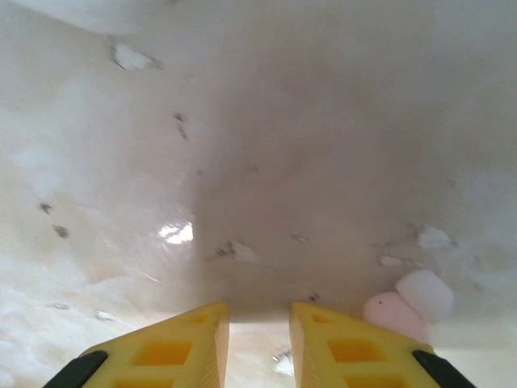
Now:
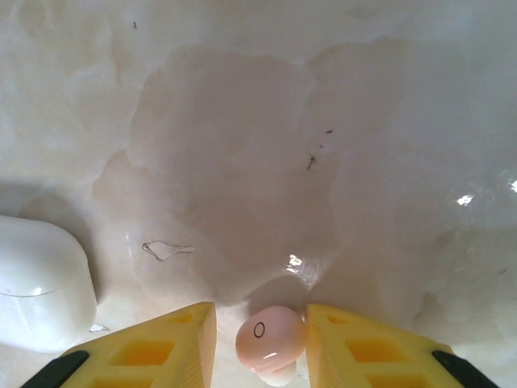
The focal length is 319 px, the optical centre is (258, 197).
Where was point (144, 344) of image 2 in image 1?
on the gripper
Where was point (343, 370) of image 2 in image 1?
on the gripper
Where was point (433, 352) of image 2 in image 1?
on the gripper
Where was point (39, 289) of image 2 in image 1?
out of view
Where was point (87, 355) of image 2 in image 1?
on the gripper
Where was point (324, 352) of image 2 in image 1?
on the gripper
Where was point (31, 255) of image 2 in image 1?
out of view
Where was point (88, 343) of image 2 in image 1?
on the gripper
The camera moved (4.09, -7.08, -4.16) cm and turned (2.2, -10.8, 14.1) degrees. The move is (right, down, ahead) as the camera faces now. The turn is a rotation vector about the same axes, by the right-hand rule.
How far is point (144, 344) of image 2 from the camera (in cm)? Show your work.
Same point in image 1: it moves with the camera, so can't triangulate
Depth: about 7.0 cm
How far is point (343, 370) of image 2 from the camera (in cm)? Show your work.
Same point in image 1: it moves with the camera, so can't triangulate
Depth: about 5.7 cm
